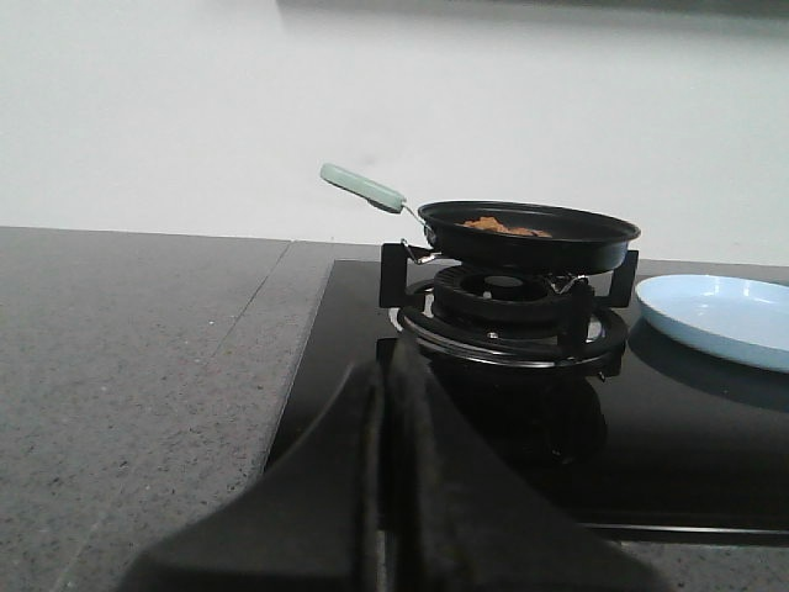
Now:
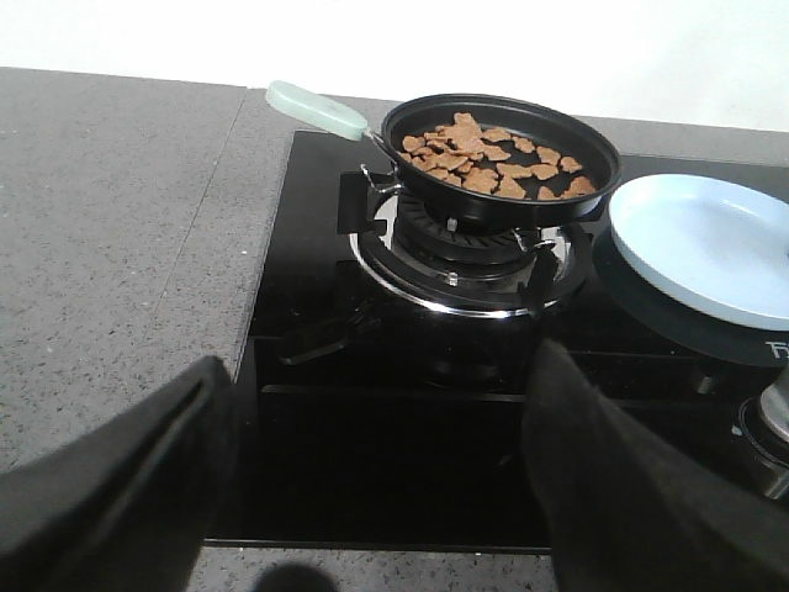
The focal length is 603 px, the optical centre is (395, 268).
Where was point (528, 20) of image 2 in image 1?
[536, 175]
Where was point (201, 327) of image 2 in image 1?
[251, 374]
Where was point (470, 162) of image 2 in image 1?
hidden
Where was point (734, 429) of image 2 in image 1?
out of view
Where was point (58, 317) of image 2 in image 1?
[114, 368]
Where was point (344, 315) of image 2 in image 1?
[389, 366]
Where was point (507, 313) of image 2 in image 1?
[550, 364]
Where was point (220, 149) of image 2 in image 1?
[267, 273]
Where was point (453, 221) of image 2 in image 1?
[488, 293]
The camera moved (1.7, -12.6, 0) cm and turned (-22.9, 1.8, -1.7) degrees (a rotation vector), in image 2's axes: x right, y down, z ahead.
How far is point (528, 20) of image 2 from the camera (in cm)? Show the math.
Match in image 1: (536, 175)
Lens distortion: small
Corrected for the turn = (536, 175) rotated by (22.9, -1.8, 1.7) degrees = (544, -97)
Shift in y = -97 - 20 = -117 px
Pixels from centre = -97 - 268 = -365 px
Depth = (focal length · move down - pixels from centre · move ahead) / shift = (603 · (-12.6) - (-365) · 0) / (-117) = (-7597.8 - 0) / (-117) = -7597.8 / (-117) = 64.9 cm
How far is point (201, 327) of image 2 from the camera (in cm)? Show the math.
Match in image 1: (251, 374)
Lens distortion: small
Corrected for the turn = (251, 374) rotated by (22.9, -1.8, 1.7) degrees = (229, 125)
Shift in y = 125 - 327 = -202 px
Pixels from centre = 125 - 268 = -143 px
Depth = (focal length · move down - pixels from centre · move ahead) / shift = (603 · (-12.6) - (-143) · 0) / (-202) = (-7597.8 - 0) / (-202) = -7597.8 / (-202) = 37.6 cm
